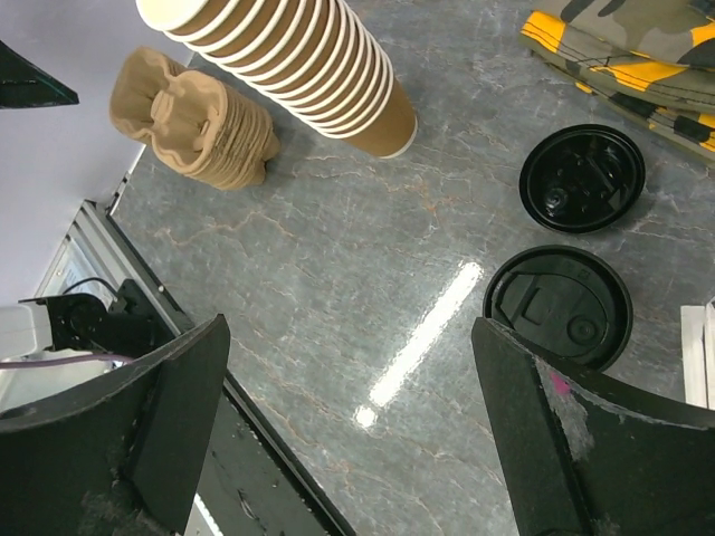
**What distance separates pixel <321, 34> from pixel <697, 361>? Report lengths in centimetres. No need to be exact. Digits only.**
35

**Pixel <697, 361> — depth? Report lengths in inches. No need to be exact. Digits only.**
12

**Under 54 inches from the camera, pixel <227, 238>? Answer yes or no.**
Yes

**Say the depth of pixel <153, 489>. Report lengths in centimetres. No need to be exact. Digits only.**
9

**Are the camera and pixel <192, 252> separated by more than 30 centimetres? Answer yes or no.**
Yes

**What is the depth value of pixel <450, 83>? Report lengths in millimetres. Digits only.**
439

